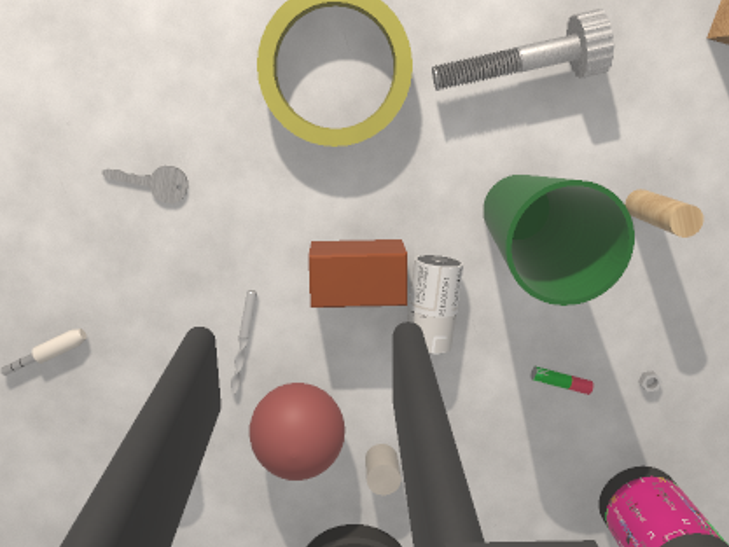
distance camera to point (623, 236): 37.1 centimeters.
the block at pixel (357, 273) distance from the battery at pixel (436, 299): 5.8 centimeters.
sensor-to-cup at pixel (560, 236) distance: 44.4 centimeters.
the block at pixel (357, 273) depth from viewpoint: 43.5 centimeters.
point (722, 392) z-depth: 51.4 centimeters.
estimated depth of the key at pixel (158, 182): 45.6 centimeters.
